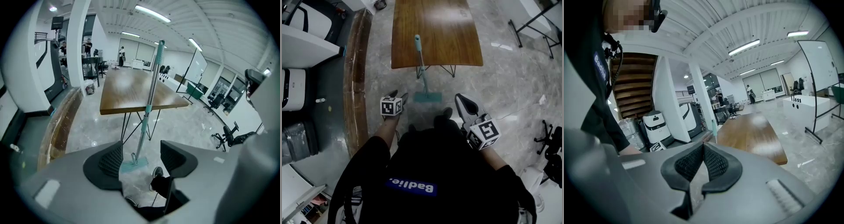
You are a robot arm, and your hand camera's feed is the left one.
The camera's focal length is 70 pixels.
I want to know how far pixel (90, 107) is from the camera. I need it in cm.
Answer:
I'd say 112.6cm.
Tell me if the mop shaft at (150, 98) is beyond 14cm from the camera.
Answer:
Yes
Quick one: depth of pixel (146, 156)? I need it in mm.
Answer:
749mm.
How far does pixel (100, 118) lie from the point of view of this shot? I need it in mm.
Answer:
Somewhere near 1005mm.
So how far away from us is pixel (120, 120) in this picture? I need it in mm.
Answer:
Close to 1089mm.
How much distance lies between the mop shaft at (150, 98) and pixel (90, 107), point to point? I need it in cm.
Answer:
About 135.4cm, straight-line.
